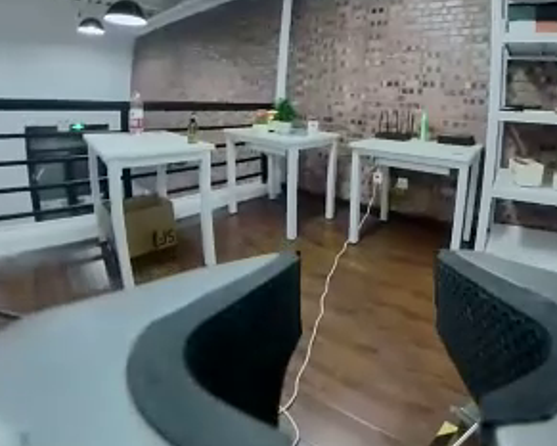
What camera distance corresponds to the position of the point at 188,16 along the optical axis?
4090 millimetres

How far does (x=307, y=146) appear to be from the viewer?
81.62 inches

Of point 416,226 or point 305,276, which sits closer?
point 305,276

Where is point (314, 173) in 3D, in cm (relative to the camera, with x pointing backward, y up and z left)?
(-300.8, 50.4, -36.4)

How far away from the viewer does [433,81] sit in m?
1.803

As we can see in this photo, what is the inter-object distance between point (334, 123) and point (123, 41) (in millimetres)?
5136

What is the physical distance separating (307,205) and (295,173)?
0.855m

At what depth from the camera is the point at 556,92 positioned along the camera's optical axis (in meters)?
1.189

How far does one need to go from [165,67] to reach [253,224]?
4.233m

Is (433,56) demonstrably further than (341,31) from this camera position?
No

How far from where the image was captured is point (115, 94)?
531.3 centimetres

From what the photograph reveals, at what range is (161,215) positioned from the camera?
6.812 feet

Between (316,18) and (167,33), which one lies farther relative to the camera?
(167,33)

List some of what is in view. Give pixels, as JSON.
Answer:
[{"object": "dustpan", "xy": [448, 437]}]

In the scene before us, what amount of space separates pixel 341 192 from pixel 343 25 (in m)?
1.642

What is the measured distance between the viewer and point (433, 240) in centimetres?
205.3

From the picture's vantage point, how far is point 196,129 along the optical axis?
1.669 metres

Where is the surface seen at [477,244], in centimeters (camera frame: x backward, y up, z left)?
(-139.9, -18.7, -106.1)
